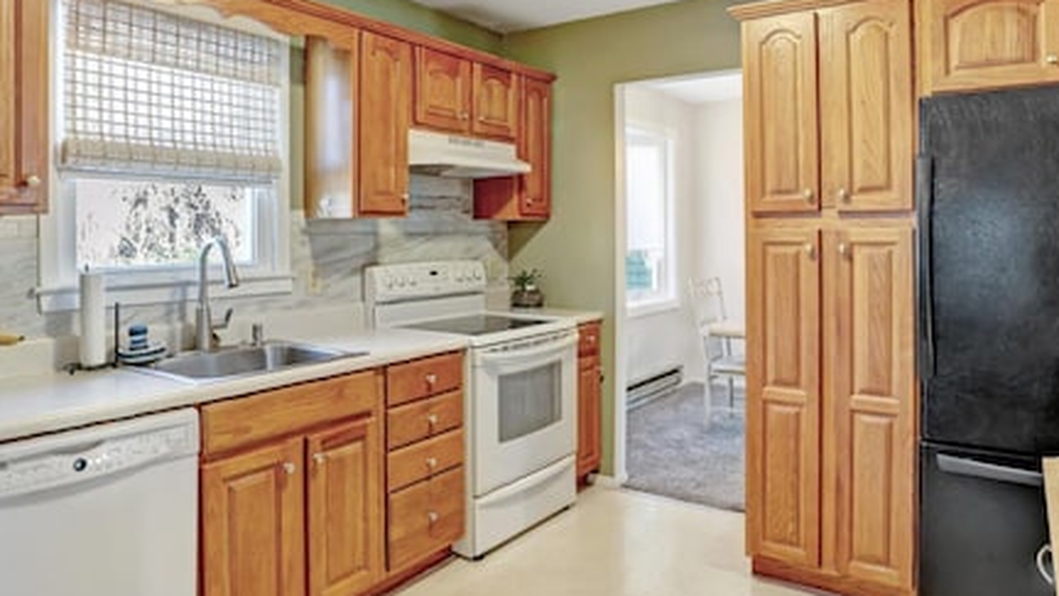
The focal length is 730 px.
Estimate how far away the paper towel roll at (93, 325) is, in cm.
234.6
